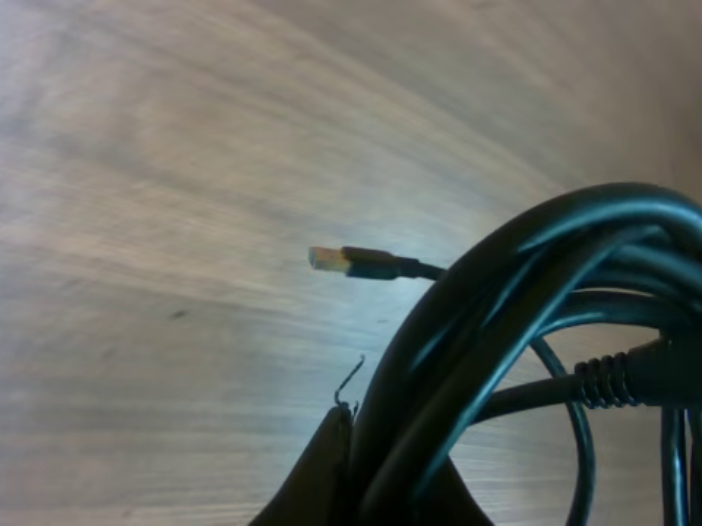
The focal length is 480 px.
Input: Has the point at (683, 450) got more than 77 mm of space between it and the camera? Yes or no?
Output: yes
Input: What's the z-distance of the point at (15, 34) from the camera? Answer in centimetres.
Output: 19.9 cm, roughly.
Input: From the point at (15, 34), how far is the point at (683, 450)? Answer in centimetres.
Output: 27.2 cm
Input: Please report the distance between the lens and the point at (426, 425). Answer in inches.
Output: The point at (426, 425) sits about 2.7 in away.
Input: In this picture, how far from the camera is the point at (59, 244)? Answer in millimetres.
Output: Around 223 mm.
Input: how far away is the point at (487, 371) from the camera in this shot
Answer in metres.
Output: That's 0.070 m.
